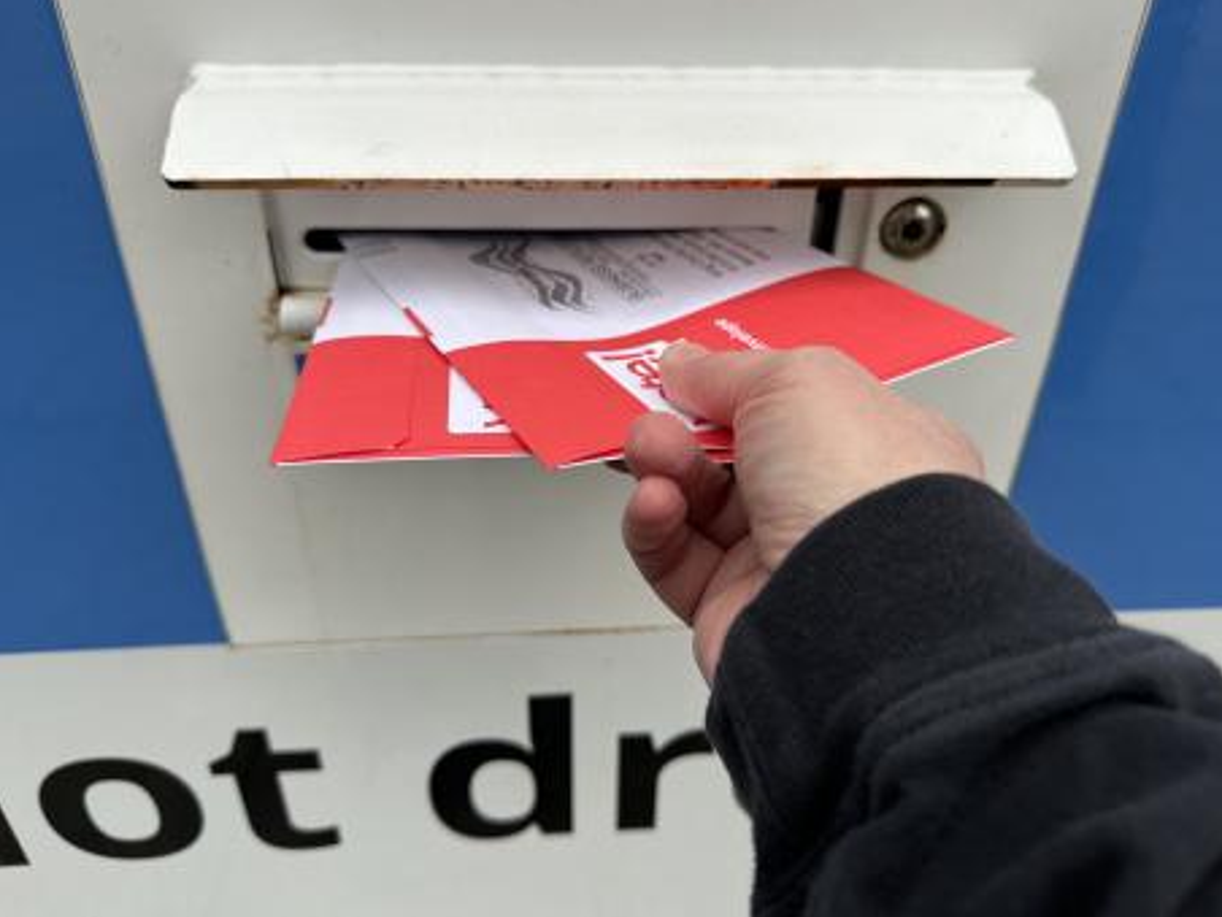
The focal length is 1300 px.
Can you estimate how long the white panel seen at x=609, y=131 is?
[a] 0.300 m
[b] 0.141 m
[a] 0.300 m
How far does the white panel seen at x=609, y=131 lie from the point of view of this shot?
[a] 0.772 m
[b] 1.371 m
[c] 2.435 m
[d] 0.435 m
[d] 0.435 m
